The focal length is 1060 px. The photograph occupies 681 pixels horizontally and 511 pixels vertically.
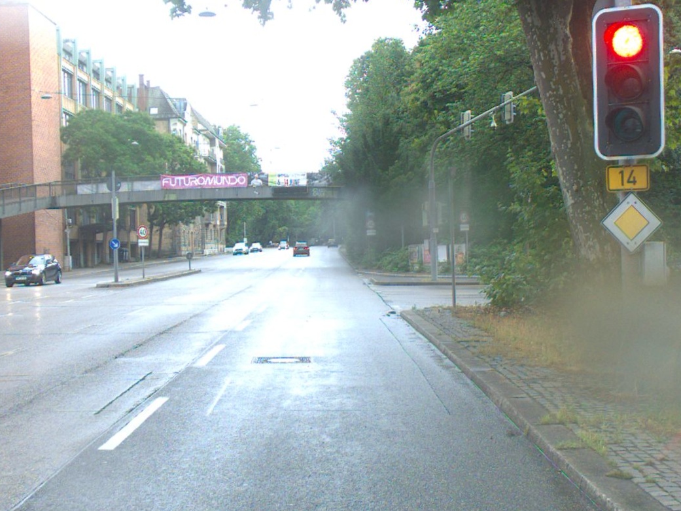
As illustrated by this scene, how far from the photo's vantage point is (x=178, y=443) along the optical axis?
8.33 metres

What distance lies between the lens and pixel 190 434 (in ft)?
28.5

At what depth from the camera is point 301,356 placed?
14978mm

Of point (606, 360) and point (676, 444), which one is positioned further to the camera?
point (606, 360)

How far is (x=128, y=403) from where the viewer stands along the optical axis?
1051cm

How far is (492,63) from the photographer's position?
55.6 m

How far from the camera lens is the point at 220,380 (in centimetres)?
1247

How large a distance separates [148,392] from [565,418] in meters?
4.77

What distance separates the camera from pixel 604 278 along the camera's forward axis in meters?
22.1

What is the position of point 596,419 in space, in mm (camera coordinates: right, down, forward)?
(2052, 1258, 8527)

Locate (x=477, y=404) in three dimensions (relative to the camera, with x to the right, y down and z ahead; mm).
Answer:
(1333, 1379, 10331)

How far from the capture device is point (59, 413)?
982cm

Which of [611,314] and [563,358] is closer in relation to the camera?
[563,358]

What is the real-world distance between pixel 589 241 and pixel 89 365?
39.3 ft

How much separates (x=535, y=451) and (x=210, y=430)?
2754mm

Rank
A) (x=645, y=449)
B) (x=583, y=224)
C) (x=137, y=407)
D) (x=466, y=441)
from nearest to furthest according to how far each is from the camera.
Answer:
(x=645, y=449) < (x=466, y=441) < (x=137, y=407) < (x=583, y=224)

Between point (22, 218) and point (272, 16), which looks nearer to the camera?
point (272, 16)

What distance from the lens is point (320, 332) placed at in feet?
63.2

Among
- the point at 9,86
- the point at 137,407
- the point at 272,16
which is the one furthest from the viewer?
the point at 9,86

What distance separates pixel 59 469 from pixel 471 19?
51.3 meters

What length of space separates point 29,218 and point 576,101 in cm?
6132

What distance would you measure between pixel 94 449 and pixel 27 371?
5945 mm

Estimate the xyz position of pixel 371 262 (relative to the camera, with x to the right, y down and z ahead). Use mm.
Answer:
(1811, 357, 62618)
